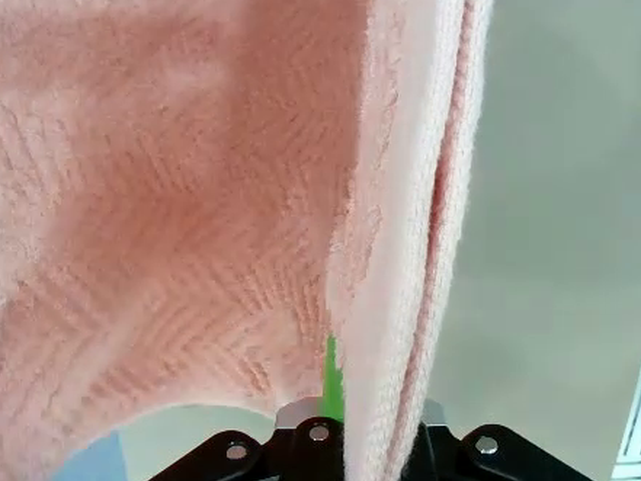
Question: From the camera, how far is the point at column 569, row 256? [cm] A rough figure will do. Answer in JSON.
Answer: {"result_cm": 47}

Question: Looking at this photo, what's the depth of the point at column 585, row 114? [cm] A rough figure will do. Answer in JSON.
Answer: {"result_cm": 45}

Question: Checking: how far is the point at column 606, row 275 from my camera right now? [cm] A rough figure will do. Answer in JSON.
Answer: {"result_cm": 47}

